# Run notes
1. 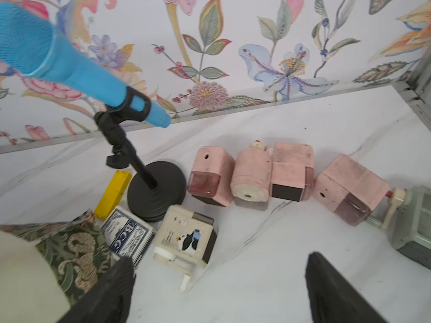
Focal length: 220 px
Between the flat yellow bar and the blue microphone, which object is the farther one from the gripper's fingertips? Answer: The flat yellow bar
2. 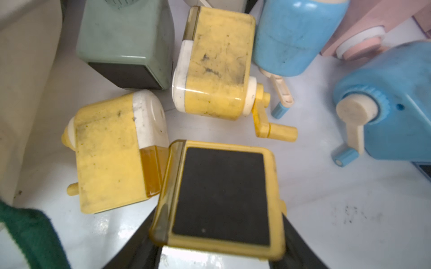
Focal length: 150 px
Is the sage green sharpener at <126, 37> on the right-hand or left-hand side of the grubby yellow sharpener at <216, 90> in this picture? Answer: Left
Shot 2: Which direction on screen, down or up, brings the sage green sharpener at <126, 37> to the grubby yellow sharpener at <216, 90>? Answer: Down
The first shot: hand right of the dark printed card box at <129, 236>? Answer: Yes
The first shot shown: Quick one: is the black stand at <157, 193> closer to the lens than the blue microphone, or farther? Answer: Farther
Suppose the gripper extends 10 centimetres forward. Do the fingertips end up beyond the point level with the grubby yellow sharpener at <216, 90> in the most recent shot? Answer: Yes
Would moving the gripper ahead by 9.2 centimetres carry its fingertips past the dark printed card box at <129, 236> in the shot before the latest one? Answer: No
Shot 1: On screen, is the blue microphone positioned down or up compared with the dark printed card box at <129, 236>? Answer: Up
